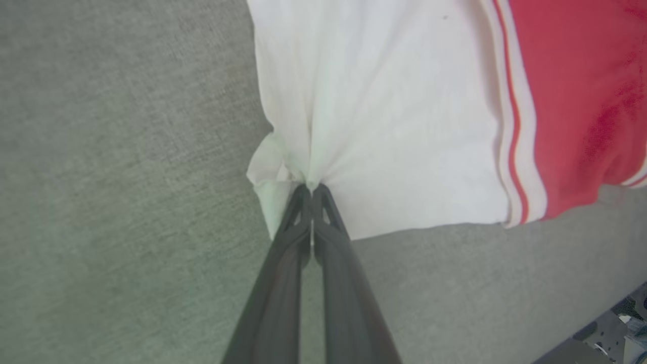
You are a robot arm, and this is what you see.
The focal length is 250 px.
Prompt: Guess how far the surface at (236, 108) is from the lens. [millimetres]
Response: roughly 89 millimetres

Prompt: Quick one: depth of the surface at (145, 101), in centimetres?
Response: roughly 8.7 centimetres

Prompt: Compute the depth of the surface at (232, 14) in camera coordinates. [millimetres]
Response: roughly 86 millimetres

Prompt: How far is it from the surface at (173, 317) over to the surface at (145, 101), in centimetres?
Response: roughly 8.5 centimetres

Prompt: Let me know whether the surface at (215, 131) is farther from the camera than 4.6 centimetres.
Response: yep

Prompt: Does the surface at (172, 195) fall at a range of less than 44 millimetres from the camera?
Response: nope

